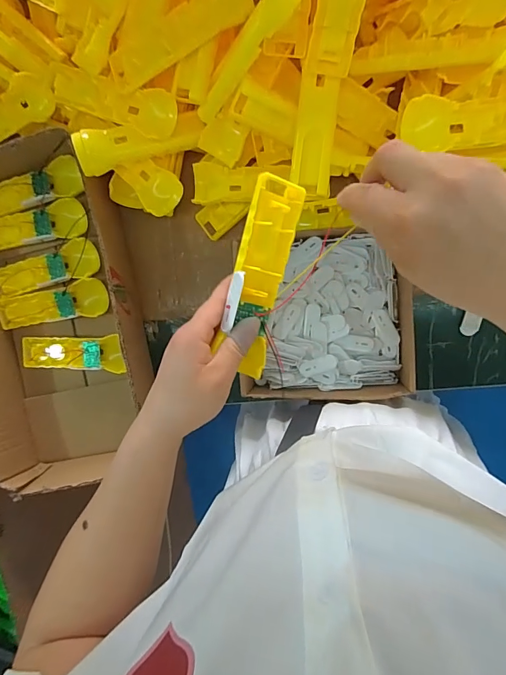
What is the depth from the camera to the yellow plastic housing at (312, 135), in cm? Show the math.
Edge pixels: (322, 74), (308, 196)
Physical span across the line of sight: about 12.5 cm
Span in pixels = sqrt((322 - 308)^2 + (196 - 74)^2) = 123 px
Focal length: about 400 px
Distance = focal length * physical span / span in pixels = 400 * 12.5 / 123 = 40.7 cm
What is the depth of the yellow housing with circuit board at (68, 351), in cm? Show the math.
Edge pixels: (22, 357), (122, 354)
Physical span across the line of sight: about 14.1 cm
Span in pixels = sqrt((122 - 22)^2 + (357 - 354)^2) = 100 px
Distance = focal length * physical span / span in pixels = 400 * 14.1 / 100 = 56.4 cm
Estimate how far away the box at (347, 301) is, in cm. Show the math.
Edge pixels: (239, 377), (415, 376)
Physical span across the line of sight: about 21.5 cm
Span in pixels = sqrt((415 - 239)^2 + (377 - 376)^2) = 176 px
Distance = focal length * physical span / span in pixels = 400 * 21.5 / 176 = 48.9 cm
